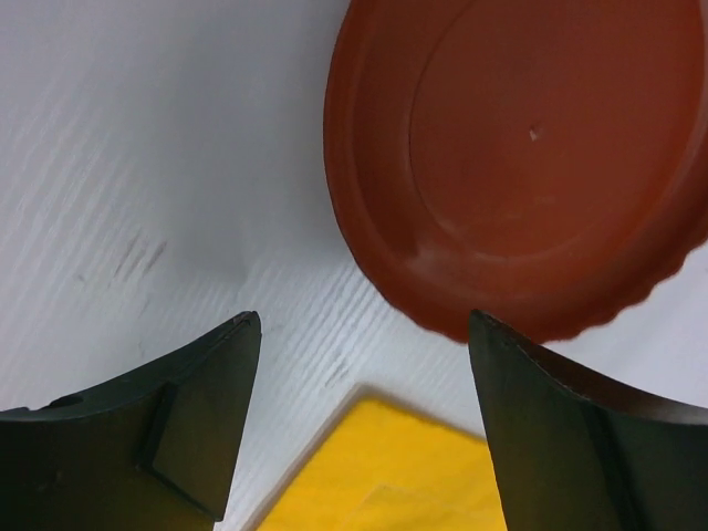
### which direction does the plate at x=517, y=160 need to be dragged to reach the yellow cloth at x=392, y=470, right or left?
left

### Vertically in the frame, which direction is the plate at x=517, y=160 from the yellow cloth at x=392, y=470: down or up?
up

